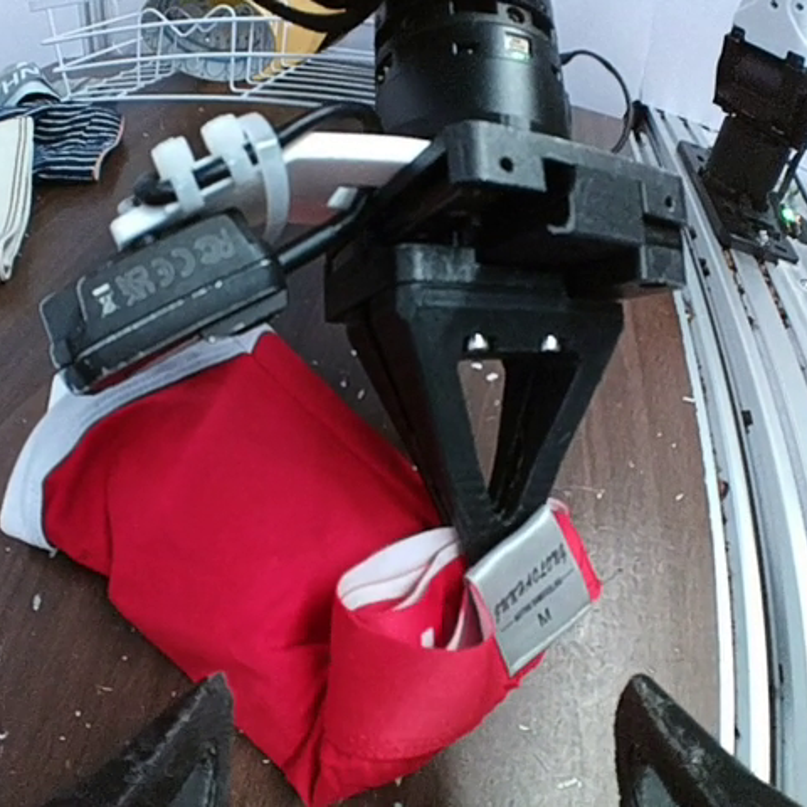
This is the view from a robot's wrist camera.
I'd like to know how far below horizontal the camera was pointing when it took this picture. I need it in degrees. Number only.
49

